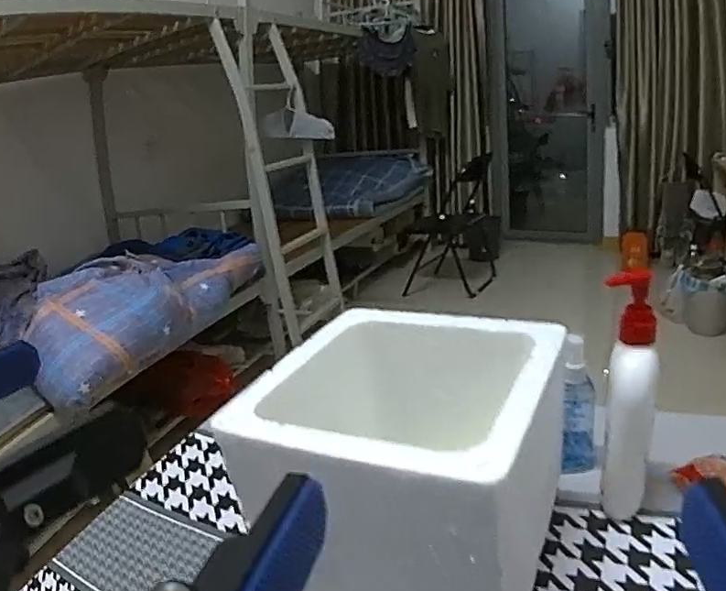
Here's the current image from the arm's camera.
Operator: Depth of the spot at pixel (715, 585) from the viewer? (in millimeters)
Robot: approximately 77 millimeters
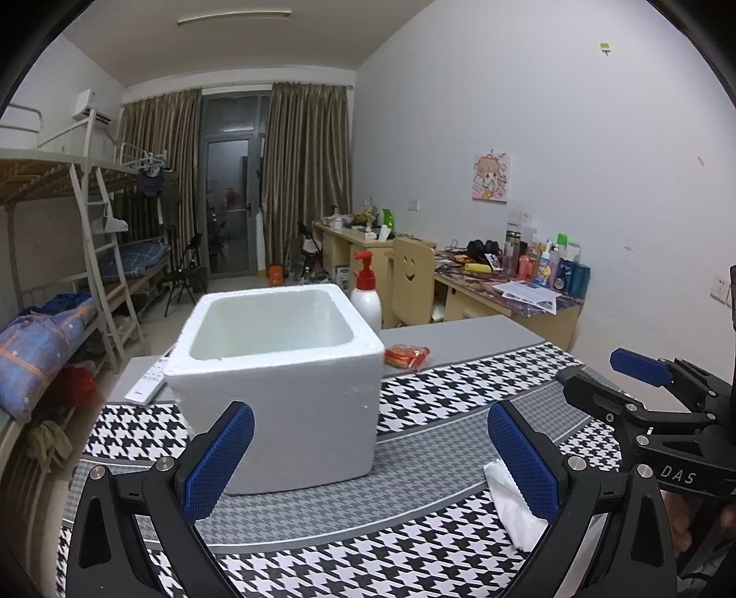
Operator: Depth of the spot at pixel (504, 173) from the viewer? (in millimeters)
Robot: approximately 1306 millimeters
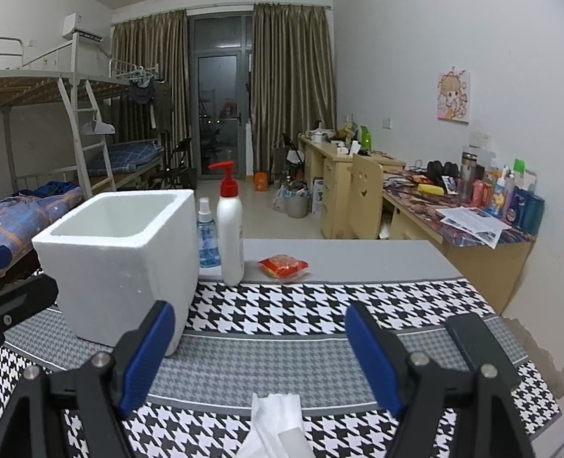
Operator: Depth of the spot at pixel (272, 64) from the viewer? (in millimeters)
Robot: approximately 3219 millimeters
